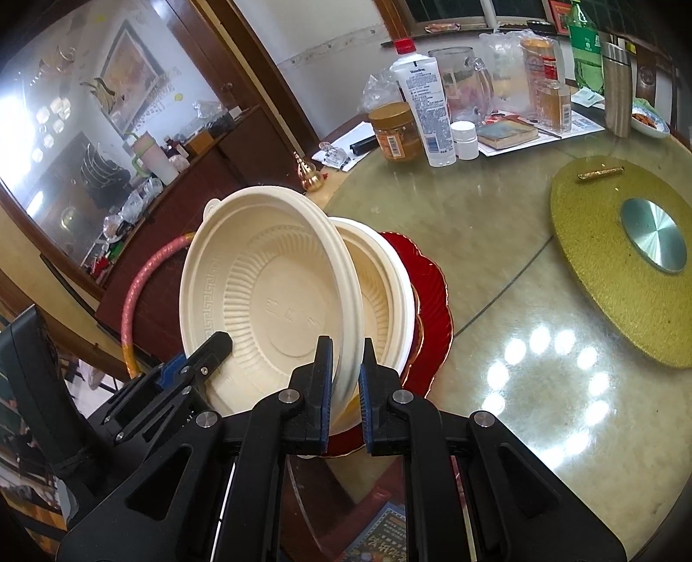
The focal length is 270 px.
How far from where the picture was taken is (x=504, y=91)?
319 millimetres

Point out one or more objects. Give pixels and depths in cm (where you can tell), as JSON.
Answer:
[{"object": "red scalloped plate", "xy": [428, 294], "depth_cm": 19.0}, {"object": "round glass-topped table", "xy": [498, 260]}, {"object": "gold turntable mat", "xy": [606, 268]}]

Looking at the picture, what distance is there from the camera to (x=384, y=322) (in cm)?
14.8

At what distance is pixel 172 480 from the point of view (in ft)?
0.157

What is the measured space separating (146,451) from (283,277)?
13.9 centimetres

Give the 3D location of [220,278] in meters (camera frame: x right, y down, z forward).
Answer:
(-0.091, -0.003, 0.183)

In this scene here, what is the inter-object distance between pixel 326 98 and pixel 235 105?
0.631 metres

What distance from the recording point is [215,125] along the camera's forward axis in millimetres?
990

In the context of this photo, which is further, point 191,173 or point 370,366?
point 191,173

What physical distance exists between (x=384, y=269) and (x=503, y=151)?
32.1 cm

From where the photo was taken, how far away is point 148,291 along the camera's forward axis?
0.804m

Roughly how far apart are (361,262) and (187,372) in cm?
12.5

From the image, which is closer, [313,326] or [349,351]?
[349,351]

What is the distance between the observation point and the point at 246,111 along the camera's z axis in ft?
3.770

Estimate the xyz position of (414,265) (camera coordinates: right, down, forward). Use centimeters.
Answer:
(5.7, -1.4, 20.8)

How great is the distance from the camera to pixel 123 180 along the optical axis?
77.0 cm

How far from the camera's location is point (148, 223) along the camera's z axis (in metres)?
0.804

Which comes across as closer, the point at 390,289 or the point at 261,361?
the point at 390,289
